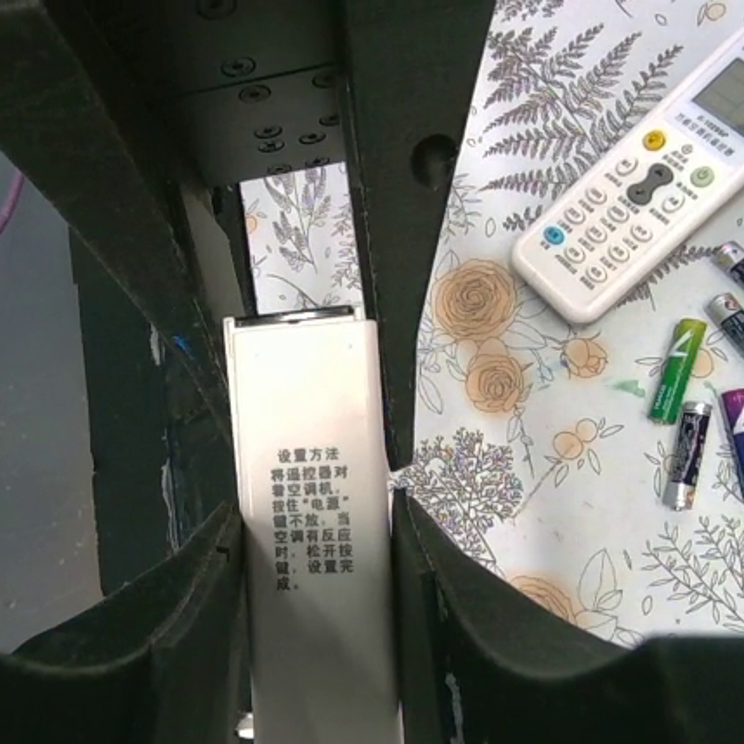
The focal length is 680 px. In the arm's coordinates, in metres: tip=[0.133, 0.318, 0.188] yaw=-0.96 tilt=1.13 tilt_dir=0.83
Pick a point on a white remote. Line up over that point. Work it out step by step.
White remote: pixel (741, 108)
Going straight down, the gripper lands at: (322, 511)
Error right in the image ≈ 0.112 m
Error up in the image ≈ 0.162 m
Image right, in the arm's axes = (cos(yaw), sin(yaw)) = (cos(-0.96), sin(-0.96)) = (0.574, -0.819)
Image up, in the arm's axes = (-sin(yaw), cos(yaw)) = (0.819, 0.574)
Move = error right × image right + error up × image up = 0.112 × (0.574, -0.819) + 0.162 × (0.819, 0.574) = (0.197, 0.001) m
Goal = tip + move = (0.133, 0.318) + (0.197, 0.001) = (0.330, 0.319) m
Length of the move = √(0.197² + 0.001²) = 0.197 m
Lined up before moving (within 0.02 m)? 0.197 ≥ 0.02, so no
